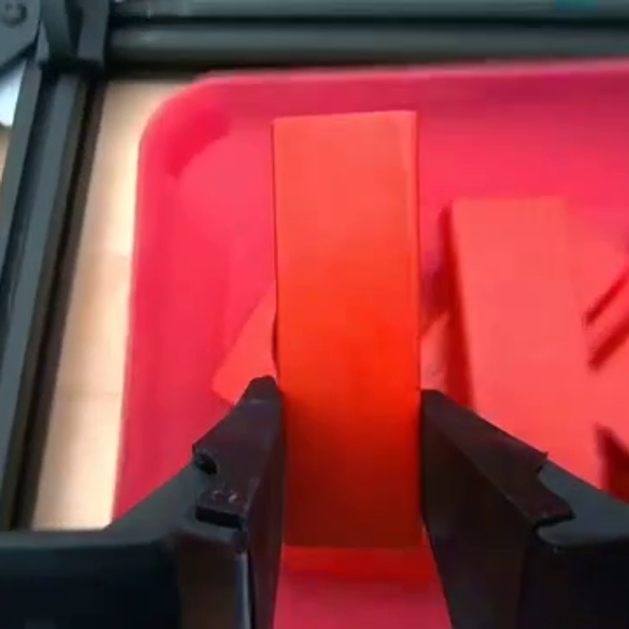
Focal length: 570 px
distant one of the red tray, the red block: red tray
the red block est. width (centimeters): 2.4
